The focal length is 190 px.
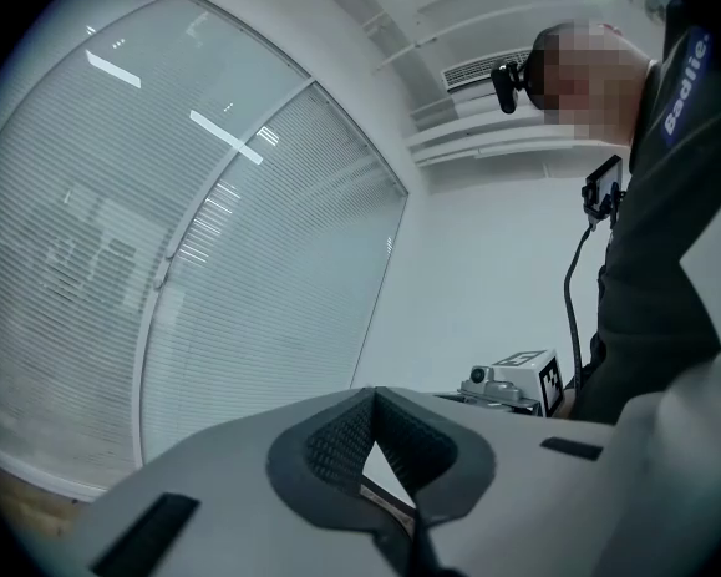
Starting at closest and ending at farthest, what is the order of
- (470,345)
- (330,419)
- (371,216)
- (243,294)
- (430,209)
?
(330,419)
(243,294)
(470,345)
(371,216)
(430,209)

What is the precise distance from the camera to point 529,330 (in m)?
0.815

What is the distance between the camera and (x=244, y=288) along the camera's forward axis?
0.735m

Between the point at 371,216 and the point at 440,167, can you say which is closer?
the point at 371,216

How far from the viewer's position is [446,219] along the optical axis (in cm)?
140.6

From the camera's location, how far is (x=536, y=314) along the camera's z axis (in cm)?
82.2

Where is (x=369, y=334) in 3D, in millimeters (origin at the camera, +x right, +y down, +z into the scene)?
(60, 328, 1307)

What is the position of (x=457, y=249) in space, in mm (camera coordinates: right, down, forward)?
(701, -287, 1252)

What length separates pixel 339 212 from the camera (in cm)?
104.4

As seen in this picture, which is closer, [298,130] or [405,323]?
[298,130]

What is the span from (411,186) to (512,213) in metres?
0.835

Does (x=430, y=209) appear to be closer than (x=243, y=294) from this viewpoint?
No

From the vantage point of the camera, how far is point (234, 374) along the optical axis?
699 millimetres

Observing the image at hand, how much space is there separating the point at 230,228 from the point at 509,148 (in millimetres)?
1863

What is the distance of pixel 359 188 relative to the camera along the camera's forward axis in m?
1.129

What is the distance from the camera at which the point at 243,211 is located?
0.707 m

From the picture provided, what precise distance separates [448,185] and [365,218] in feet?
3.275

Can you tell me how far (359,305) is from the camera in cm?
120.6

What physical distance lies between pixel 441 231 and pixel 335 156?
0.945 meters

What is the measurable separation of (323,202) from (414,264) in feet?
2.623

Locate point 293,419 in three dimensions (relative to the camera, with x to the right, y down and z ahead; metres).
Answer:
(-0.028, 0.053, 0.065)

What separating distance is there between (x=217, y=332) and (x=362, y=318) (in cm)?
83.1

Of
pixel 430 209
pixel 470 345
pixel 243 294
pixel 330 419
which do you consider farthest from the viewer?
pixel 430 209
